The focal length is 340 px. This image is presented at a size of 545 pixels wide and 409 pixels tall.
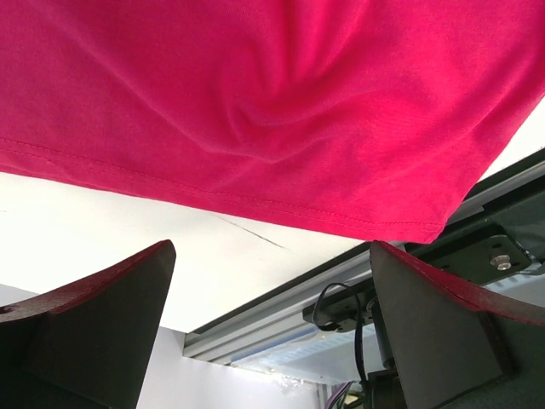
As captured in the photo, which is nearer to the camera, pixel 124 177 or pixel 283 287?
pixel 124 177

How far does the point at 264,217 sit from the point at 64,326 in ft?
0.512

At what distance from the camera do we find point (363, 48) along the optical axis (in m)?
0.139

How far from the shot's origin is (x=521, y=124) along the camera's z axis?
0.556 feet

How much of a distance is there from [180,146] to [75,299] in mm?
110

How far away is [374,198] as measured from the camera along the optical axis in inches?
8.38

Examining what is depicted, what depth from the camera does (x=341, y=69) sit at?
0.145 metres

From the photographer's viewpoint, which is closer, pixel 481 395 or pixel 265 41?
pixel 481 395

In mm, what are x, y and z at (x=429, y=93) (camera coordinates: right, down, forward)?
(73, -55, 156)

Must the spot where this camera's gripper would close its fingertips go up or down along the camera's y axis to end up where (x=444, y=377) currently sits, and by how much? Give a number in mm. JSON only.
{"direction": "down", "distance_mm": 26}

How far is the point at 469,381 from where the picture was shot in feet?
0.244

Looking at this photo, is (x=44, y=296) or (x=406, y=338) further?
(x=406, y=338)

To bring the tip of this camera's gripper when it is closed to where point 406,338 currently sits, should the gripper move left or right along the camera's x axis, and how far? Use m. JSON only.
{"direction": "right", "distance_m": 0.046}

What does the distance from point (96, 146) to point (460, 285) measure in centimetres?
17.7

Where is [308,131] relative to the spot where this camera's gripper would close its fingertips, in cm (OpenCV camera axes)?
(1.9, -5.7, 2.0)

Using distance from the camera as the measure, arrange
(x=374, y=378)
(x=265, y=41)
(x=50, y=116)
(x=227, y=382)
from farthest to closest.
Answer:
(x=227, y=382) > (x=374, y=378) > (x=50, y=116) > (x=265, y=41)

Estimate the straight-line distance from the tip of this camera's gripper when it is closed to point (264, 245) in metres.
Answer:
0.108

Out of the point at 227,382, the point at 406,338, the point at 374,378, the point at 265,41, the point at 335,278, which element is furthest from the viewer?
the point at 227,382

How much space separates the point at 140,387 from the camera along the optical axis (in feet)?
0.376

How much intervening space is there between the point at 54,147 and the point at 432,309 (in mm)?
190

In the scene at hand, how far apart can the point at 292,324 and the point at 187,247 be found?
179 mm

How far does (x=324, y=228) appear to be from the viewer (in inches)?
9.18

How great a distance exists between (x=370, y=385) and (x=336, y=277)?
9.0 centimetres

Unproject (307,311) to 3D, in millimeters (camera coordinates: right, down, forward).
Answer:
(35, 104, 344)

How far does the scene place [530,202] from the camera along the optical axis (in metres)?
0.222

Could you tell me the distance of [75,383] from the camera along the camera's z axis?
7.7cm

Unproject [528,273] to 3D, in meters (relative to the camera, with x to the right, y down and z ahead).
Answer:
(0.226, 0.057, 0.293)
